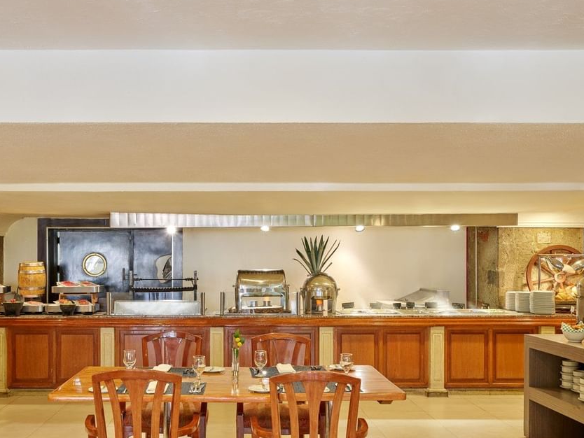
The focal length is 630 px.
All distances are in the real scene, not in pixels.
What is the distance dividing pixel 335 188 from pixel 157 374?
3305mm

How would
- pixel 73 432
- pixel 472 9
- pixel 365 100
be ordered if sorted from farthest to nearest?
pixel 73 432 > pixel 365 100 > pixel 472 9

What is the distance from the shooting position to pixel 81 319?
7526 mm

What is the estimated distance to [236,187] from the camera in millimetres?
5901

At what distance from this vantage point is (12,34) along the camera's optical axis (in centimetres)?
295

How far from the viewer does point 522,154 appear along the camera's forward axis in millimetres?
4378

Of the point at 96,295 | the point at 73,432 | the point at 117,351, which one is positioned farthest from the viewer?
the point at 96,295

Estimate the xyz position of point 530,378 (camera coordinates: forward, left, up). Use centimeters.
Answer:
(611, -225, -153)

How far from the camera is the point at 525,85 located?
334 centimetres

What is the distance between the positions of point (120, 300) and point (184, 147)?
6.75 m

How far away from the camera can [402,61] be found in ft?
10.8

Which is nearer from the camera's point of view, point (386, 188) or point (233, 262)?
point (386, 188)

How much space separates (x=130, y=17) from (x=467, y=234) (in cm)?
845

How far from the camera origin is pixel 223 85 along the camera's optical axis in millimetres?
3245

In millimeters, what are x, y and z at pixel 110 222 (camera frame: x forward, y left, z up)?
(8037, 2331, -43)

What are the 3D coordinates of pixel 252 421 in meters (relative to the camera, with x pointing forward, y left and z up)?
(4.13, 0.26, -1.35)

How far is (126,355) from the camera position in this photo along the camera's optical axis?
4.18 meters

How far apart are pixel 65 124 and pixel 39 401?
16.2ft

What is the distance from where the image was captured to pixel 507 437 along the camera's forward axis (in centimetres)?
593

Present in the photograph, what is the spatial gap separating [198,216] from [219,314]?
1.35 meters

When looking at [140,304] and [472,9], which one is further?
[140,304]

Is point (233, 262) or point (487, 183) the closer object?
point (487, 183)

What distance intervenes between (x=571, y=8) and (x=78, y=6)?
2043 mm
